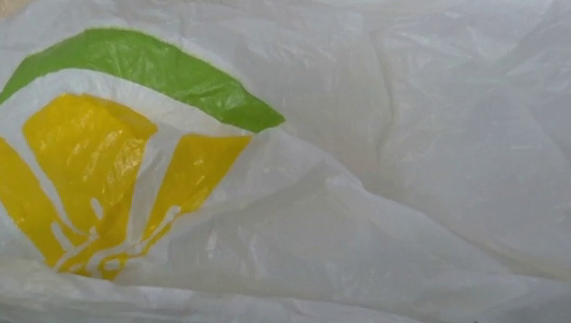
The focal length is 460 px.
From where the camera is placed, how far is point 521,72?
0.579 ft

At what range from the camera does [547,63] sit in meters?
0.178

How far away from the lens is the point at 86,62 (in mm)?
114

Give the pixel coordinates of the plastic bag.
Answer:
[433,160]

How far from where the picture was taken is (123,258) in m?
0.089

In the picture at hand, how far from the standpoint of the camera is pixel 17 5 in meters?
0.208

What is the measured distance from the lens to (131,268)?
8.9 cm

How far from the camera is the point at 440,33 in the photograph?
181 mm

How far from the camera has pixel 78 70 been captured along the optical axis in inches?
4.42
